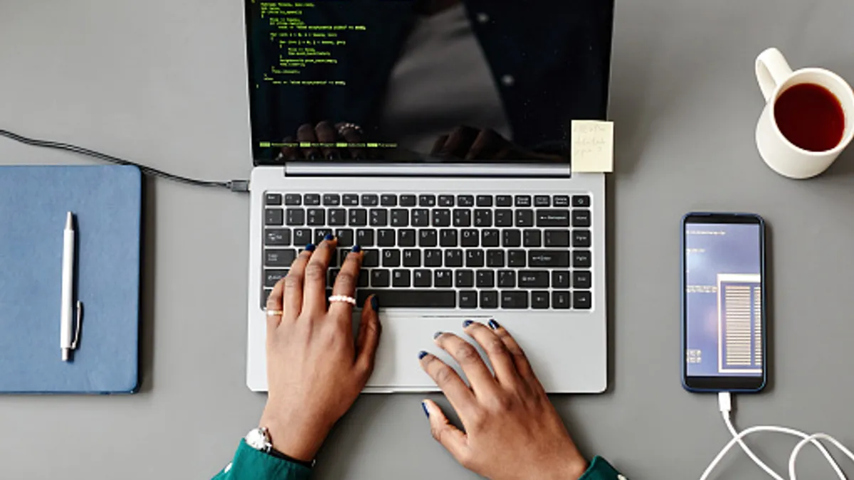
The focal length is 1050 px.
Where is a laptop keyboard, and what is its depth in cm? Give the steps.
Pixel: (443, 246)
Endpoints: (264, 233), (589, 259)
Size in the image = √((589 - 264)² + (259 - 233)²) = 326 px
True size ≈ 29.6 cm
Distance = focal length · true size / size in the image = 1050 · 29.6 / 326 = 95.3 cm
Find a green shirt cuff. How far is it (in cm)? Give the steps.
Pixel: (260, 466)
Endpoints: (228, 464), (311, 471)
Size in the image = √((311 - 228)² + (471 - 464)²) = 83 px
True size ≈ 7.2 cm
Distance = focal length · true size / size in the image = 1050 · 7.2 / 83 = 91.1 cm
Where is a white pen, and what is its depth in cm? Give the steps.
Pixel: (67, 292)
Endpoints: (67, 360), (69, 212)
Size in the image = √((69 - 67)² + (360 - 212)²) = 148 px
True size ≈ 13.4 cm
Distance = focal length · true size / size in the image = 1050 · 13.4 / 148 = 95.1 cm
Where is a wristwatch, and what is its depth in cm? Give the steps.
Pixel: (266, 446)
Endpoints: (246, 434), (311, 467)
Size in the image = √((311 - 246)² + (467 - 434)²) = 73 px
True size ≈ 6.4 cm
Distance = focal length · true size / size in the image = 1050 · 6.4 / 73 = 92.1 cm
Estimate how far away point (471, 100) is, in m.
0.933
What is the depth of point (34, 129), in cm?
98.8
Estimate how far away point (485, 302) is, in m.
0.953
